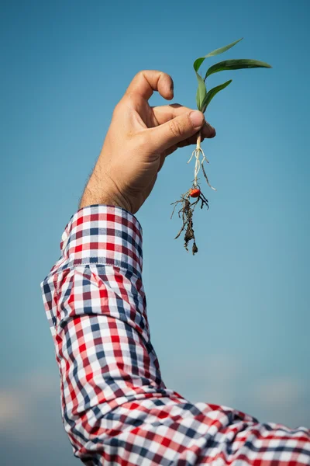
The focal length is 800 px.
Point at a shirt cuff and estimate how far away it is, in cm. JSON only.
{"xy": [103, 238], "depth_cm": 96.3}
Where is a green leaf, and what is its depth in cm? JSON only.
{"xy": [235, 65], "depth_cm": 123.6}
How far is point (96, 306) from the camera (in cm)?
87.4
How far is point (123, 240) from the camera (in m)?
0.975
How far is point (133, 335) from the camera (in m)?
0.868
